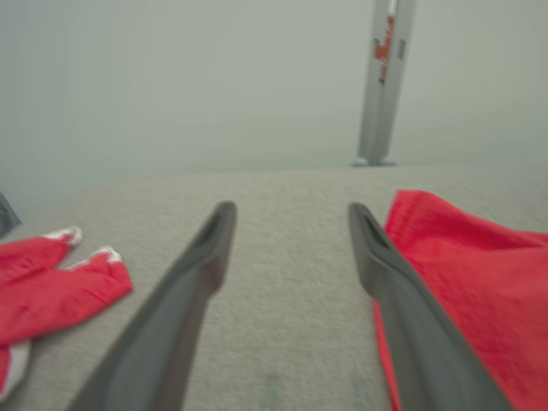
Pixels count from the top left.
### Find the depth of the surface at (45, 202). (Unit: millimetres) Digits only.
775

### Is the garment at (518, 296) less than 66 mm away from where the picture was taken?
Nope.

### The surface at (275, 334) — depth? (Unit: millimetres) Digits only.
182

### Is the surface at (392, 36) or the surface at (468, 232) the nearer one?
surface at (468, 232)

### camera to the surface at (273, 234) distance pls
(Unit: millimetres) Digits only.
259

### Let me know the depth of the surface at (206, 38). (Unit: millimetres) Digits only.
536

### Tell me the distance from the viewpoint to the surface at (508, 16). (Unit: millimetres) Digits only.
494

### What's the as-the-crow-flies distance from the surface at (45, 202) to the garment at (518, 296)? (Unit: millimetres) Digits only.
996

